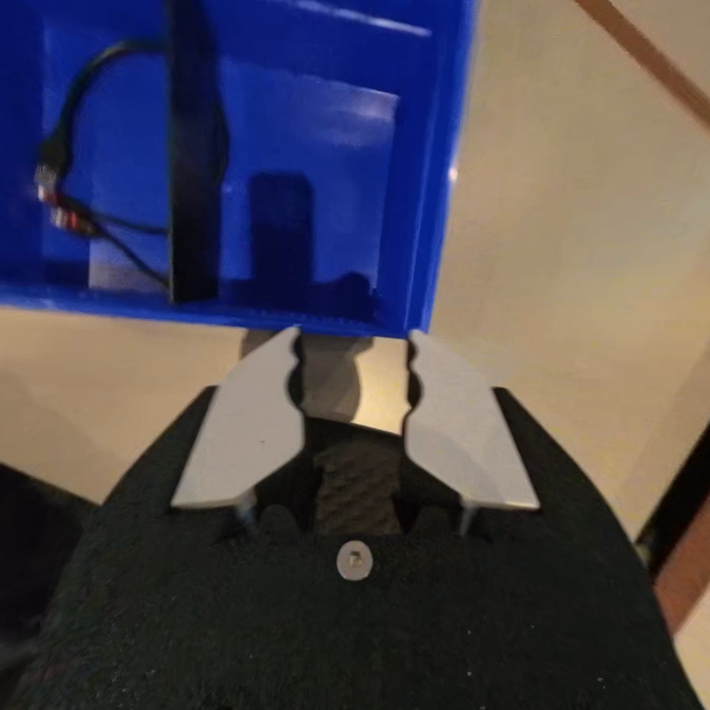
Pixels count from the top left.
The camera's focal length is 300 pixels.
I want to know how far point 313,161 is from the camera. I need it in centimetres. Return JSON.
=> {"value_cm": 24.5}
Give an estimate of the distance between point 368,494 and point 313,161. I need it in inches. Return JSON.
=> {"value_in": 11.3}
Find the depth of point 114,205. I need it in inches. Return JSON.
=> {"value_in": 9.1}
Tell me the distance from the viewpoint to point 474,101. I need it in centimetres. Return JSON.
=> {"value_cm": 25.6}
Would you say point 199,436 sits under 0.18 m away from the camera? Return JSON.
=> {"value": true}
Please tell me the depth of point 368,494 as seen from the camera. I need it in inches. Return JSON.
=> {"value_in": 10.3}
